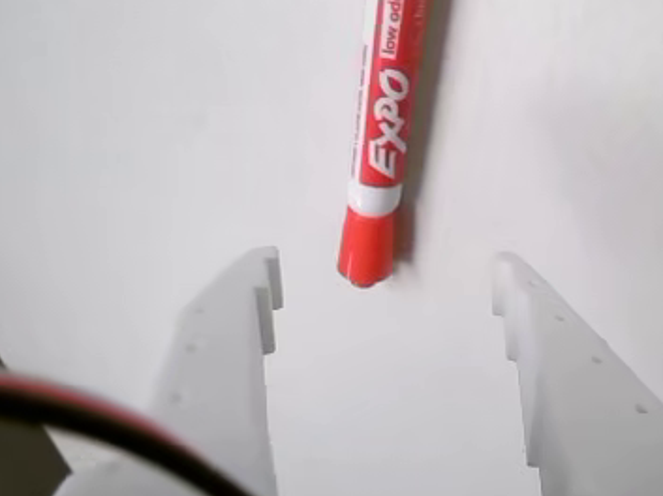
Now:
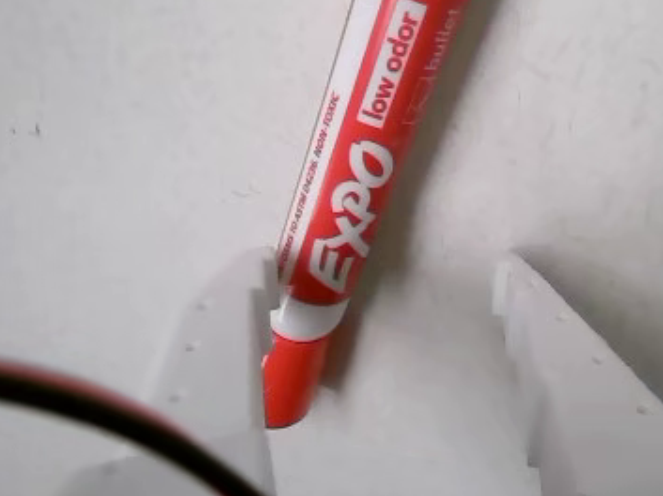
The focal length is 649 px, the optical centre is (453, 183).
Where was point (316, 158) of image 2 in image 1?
[361, 88]
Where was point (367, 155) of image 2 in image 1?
[390, 78]
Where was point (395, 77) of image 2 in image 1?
[396, 25]
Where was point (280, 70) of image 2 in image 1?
[336, 44]
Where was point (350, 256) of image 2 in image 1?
[393, 151]
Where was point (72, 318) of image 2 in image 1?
[230, 247]
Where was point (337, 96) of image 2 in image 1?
[366, 45]
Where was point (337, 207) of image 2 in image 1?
[378, 116]
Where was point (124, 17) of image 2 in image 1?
[239, 30]
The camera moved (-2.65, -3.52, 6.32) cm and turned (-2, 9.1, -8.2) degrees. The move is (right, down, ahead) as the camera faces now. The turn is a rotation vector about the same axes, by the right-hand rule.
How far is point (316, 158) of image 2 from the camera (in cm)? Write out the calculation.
In image 1: (361, 88)
Lens distortion: small
Without the rotation = (361, 88) rotated by (2, -9.1, 8.2) degrees = (269, 41)
Shift in y = 41 - 158 = -117 px
Pixels from centre = 41 - 183 = -142 px
Depth = (focal length * move down - pixels from centre * move ahead) / shift = (649 * (-3.52) - (-142) * 6.32) / (-117) = (-2284.48 - (-897.44)) / (-117) = -1387.04 / (-117) = 11.9 cm
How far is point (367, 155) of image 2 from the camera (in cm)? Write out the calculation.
In image 1: (390, 78)
Lens distortion: small
Without the rotation = (390, 78) rotated by (2, -9.1, 8.2) degrees = (301, 36)
Shift in y = 36 - 155 = -119 px
Pixels from centre = 36 - 183 = -147 px
Depth = (focal length * move down - pixels from centre * move ahead) / shift = (649 * (-3.52) - (-147) * 6.32) / (-119) = (-2284.48 - (-929.04)) / (-119) = -1355.44 / (-119) = 11.4 cm
